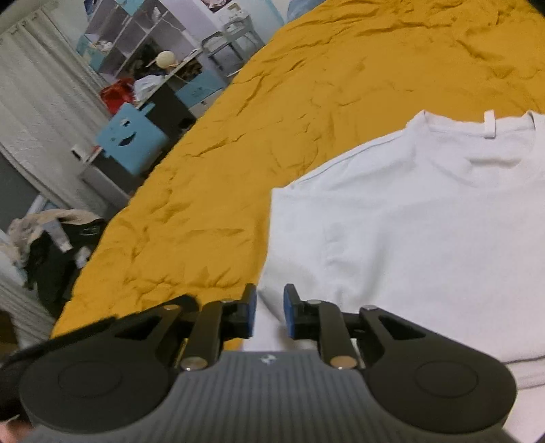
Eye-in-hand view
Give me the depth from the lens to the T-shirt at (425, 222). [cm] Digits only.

19.0

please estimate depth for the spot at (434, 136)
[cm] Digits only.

22.7

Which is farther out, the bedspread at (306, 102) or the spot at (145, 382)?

bedspread at (306, 102)

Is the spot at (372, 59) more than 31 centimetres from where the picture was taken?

yes

